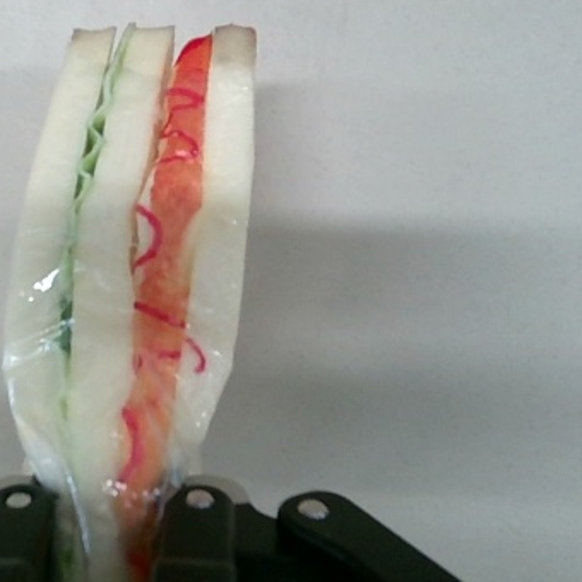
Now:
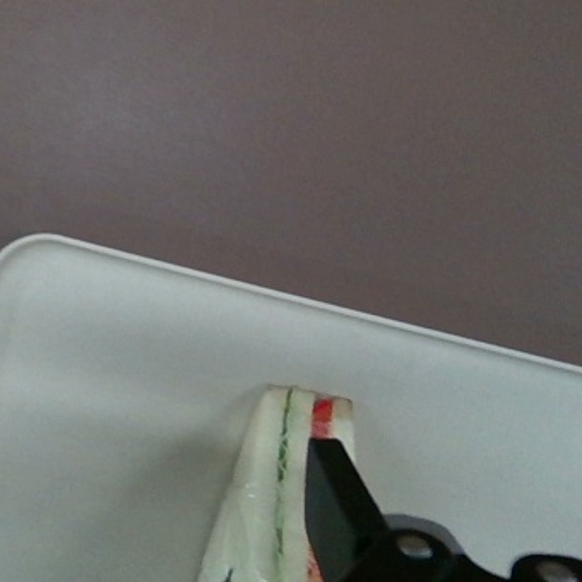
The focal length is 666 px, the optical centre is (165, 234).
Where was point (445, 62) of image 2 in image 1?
out of view
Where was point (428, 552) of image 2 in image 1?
on the gripper
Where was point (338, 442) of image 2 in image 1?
on the gripper
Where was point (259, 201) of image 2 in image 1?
out of view
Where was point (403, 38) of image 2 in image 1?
out of view
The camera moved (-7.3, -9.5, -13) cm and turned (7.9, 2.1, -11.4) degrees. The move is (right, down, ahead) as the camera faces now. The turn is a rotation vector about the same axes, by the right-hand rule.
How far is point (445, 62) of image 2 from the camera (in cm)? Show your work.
Match in image 1: out of view, so can't triangulate
Estimated depth ≈ 35.1 cm
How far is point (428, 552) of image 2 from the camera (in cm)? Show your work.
Match in image 1: it moves with the camera, so can't triangulate
Estimated depth ≈ 10.1 cm
